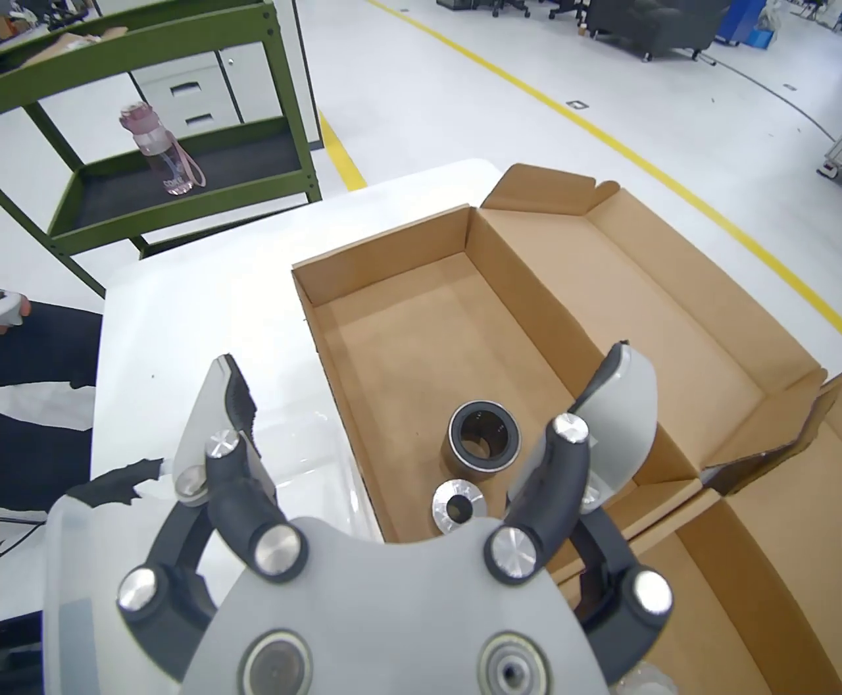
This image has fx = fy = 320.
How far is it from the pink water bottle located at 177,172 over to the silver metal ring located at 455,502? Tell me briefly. Close to 100.3 centimeters.
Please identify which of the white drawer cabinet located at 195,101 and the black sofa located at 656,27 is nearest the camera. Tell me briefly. It looks like the white drawer cabinet is nearer.
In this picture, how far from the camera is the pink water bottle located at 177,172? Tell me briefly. Around 78.4 centimeters.
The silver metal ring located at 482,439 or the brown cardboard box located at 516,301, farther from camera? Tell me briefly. The brown cardboard box is more distant.
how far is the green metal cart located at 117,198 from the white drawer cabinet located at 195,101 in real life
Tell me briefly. They're about 90.4 centimeters apart.
